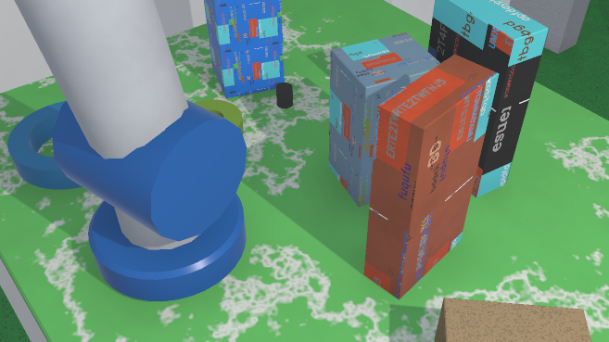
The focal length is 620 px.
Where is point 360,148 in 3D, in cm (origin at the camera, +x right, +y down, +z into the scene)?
(4.8, -1.9, 53.3)

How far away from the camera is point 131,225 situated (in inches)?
19.03

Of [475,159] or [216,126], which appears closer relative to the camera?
[216,126]

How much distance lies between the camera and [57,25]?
34.9 cm

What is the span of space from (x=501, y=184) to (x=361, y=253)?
164 mm

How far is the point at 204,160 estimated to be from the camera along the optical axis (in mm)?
445

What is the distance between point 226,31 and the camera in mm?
656

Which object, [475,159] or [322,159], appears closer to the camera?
[475,159]

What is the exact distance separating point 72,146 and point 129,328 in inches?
5.67

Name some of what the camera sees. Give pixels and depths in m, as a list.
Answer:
- cap [285,95]: 0.682 m
- box [425,171]: 0.412 m

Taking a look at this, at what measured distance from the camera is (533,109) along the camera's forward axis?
0.689m

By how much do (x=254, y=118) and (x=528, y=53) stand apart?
304mm

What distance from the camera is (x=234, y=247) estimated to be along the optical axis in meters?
0.509

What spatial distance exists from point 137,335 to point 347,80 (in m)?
0.260

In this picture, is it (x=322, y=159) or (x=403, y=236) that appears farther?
(x=322, y=159)

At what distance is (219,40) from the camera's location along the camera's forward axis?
660 millimetres

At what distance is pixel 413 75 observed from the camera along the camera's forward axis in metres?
0.502

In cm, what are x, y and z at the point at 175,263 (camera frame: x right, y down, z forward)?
(-9.9, 7.1, 48.4)
